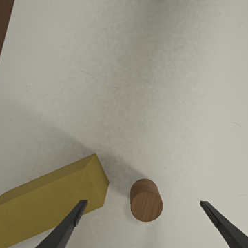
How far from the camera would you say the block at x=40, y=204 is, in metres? ~0.222 metres
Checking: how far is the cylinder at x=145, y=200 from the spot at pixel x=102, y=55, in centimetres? ~20.9 centimetres
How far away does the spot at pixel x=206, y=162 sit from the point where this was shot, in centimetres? ~28.0 centimetres
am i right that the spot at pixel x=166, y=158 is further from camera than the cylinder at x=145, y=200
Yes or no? Yes
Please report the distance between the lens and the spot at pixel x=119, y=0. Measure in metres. ~0.261 metres
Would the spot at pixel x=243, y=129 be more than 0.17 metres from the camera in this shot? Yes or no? Yes
